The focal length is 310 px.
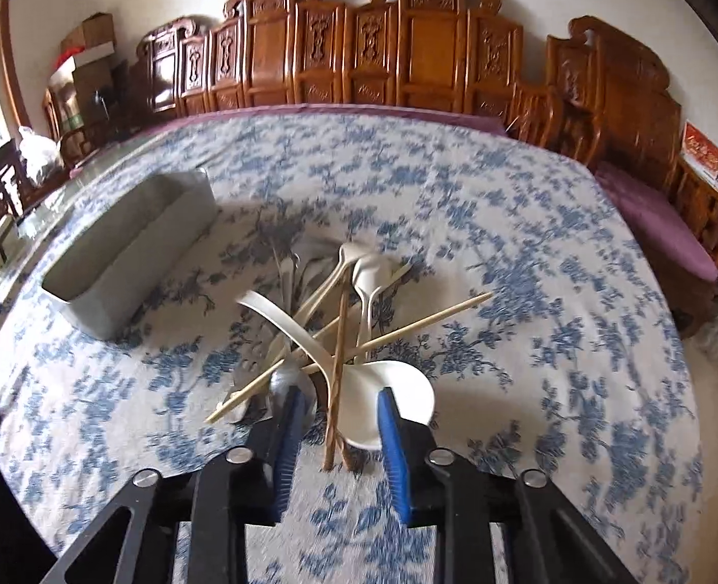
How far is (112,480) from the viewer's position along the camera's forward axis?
131mm

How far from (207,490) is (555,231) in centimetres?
38.9

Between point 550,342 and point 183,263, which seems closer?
point 550,342

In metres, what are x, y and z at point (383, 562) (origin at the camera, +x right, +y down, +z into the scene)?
(0.015, 0.137, 0.115)

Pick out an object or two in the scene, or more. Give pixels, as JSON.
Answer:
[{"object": "white ceramic spoon", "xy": [393, 384]}]

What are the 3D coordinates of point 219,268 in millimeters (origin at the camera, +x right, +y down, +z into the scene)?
(-127, -23, 267)

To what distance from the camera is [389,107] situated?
1050mm

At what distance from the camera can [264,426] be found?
0.287ft

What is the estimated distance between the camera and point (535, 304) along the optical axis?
9.28 inches

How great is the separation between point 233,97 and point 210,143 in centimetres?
97.7

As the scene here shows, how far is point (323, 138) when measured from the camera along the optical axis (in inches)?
19.57

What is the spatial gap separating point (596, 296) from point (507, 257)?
10.3 centimetres

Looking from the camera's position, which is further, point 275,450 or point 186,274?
point 186,274

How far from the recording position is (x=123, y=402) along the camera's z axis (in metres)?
0.172

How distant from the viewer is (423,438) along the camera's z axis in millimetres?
87

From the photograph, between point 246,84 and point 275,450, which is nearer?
point 275,450

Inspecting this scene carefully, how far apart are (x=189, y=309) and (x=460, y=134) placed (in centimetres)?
55.4

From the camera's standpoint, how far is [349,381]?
16.9 centimetres
